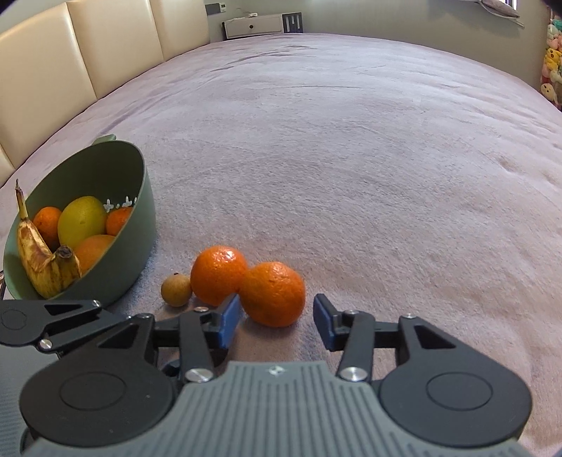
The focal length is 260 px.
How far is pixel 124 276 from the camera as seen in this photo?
0.195 metres

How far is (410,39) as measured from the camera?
1374 millimetres

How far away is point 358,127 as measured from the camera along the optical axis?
348mm

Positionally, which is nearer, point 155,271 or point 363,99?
point 155,271

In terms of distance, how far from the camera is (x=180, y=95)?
0.573 meters

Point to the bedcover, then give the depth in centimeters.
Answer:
(351, 158), 29.8 centimeters

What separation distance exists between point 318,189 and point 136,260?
188mm

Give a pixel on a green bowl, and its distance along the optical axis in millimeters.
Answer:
(140, 196), 185 millimeters

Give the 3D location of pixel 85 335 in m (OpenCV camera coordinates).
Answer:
(-0.104, 0.054, 0.109)

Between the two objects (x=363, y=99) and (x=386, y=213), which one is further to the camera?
(x=363, y=99)

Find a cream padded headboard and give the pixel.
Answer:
(70,63)

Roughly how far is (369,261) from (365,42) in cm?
115.7

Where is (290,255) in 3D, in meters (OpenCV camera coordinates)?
(0.012, 0.015, 0.220)

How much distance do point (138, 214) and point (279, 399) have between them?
181mm

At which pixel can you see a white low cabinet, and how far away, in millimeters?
[253, 25], 1410 millimeters

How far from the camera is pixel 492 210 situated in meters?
0.217

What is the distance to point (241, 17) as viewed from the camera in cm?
161.0

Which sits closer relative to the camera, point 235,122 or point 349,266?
point 349,266

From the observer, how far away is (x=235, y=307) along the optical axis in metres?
0.123

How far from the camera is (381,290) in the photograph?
0.187 metres

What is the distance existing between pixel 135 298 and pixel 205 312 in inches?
5.84
